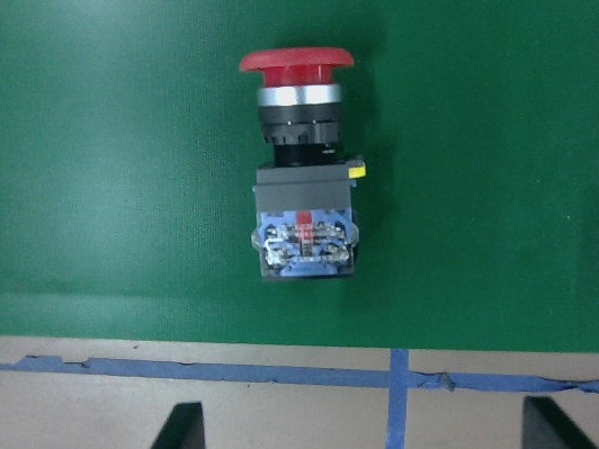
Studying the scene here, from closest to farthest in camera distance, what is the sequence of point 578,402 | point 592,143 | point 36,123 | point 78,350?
point 592,143 → point 36,123 → point 578,402 → point 78,350

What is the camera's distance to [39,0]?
0.21 meters

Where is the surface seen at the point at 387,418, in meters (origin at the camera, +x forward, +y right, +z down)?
(0.292, 0.049, 0.108)

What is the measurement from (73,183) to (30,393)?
0.16 meters

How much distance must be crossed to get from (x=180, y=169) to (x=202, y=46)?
4.8 cm

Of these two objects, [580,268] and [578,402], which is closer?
[580,268]

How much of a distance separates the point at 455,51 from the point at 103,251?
161mm

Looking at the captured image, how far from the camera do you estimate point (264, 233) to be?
7.21 inches

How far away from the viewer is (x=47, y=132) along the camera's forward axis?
215 millimetres

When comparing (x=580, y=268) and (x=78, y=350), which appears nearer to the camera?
(x=580, y=268)

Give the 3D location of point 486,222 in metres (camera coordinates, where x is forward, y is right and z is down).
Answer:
(0.202, 0.073, -0.001)

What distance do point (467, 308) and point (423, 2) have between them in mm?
118

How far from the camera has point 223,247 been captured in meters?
0.21

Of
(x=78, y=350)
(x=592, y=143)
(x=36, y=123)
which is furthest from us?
(x=78, y=350)

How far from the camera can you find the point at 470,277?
20.5 centimetres

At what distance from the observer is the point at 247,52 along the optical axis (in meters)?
0.20

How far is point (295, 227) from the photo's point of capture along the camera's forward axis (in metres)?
0.18

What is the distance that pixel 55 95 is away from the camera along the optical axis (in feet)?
0.70

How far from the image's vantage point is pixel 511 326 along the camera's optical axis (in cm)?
20.4

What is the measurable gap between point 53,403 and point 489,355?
249 mm

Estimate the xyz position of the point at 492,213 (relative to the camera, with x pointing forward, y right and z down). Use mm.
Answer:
(202, 75, -4)

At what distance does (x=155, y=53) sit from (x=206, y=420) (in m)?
0.20

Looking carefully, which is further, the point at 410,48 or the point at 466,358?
the point at 466,358
